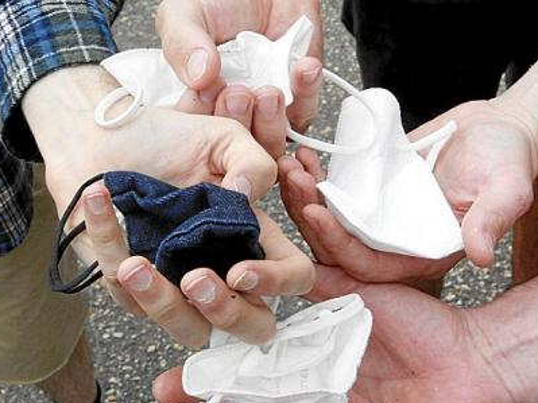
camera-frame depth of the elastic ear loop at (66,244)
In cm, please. 84.2 cm from the camera.
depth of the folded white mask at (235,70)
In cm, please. 92.2 cm from the camera.
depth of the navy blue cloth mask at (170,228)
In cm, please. 81.2 cm from the camera.
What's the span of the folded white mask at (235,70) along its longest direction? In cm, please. Roughly 15.1 cm.
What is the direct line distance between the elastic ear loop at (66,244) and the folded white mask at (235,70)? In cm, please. Somewhere around 16.2 cm.
